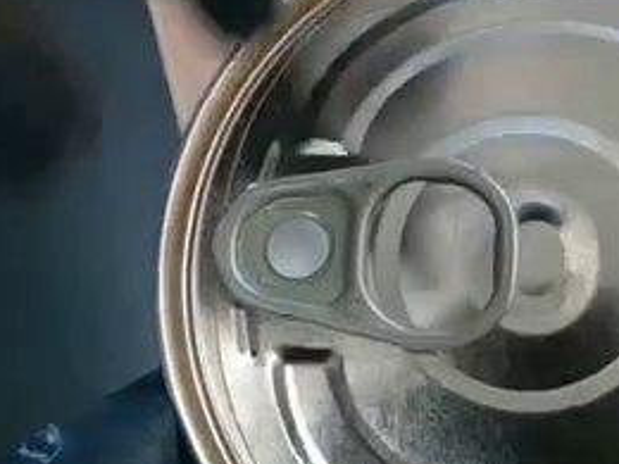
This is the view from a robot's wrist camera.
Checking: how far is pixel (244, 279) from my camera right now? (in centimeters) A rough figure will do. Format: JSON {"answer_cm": 8}
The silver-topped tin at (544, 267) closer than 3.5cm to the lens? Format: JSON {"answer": false}
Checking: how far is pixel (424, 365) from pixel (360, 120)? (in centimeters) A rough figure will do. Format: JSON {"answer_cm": 3}
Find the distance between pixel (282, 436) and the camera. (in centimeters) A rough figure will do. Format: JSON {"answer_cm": 8}
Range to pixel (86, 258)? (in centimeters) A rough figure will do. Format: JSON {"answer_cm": 33}
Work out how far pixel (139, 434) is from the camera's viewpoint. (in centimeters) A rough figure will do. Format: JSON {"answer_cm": 8}
